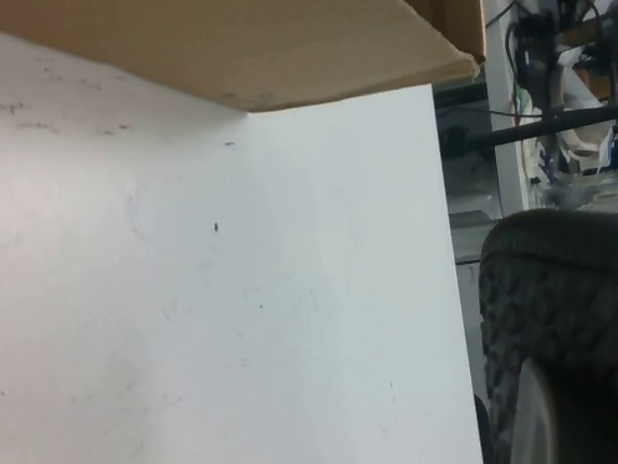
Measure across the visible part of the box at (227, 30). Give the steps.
True size ~ 19.7 cm
Edges: (1, 30), (483, 30)
Size in pixels = 483 - 1 = 482 px
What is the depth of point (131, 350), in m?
0.297
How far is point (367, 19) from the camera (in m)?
0.258
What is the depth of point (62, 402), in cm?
26.2
